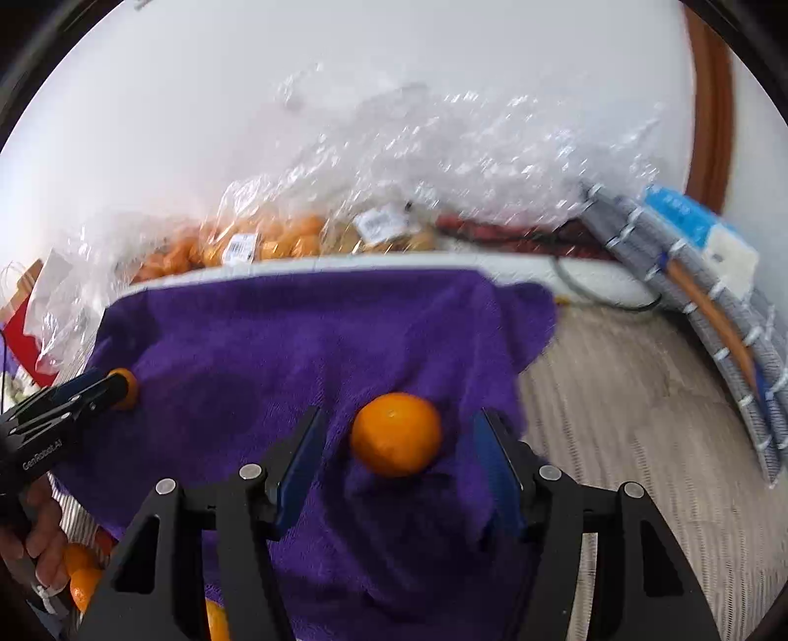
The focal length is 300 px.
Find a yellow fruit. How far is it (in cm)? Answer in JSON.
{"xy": [395, 435], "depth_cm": 11.9}
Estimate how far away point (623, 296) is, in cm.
19.2
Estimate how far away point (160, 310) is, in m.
0.231
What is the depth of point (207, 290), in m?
0.225
